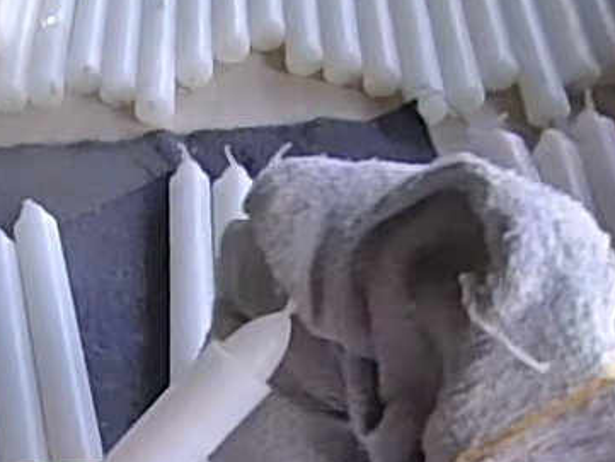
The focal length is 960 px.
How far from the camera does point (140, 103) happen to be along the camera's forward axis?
57.2cm

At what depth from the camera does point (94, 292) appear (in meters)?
0.469

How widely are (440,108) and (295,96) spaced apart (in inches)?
3.29

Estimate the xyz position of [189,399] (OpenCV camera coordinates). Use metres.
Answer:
(-0.033, 0.048, 0.272)

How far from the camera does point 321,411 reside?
11.92 inches

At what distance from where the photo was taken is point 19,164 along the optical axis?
538 millimetres

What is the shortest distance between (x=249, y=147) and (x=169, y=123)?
0.053 meters

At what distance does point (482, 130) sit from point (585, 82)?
0.214 feet

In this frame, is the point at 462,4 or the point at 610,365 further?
the point at 462,4

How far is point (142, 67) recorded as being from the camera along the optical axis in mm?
596

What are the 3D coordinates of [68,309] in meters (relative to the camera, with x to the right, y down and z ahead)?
(-0.113, 0.036, 0.450)

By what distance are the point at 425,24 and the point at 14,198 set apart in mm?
284

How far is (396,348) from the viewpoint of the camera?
0.281 meters

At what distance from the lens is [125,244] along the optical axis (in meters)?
0.500

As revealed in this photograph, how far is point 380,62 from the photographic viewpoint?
2.051 feet

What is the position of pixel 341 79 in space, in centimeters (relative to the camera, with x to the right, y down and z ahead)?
(1.6, -9.0, 62.4)

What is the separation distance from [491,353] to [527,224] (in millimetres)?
31

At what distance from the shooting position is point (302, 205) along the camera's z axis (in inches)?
11.28

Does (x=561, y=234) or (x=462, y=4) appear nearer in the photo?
(x=561, y=234)

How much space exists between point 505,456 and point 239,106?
0.387 metres
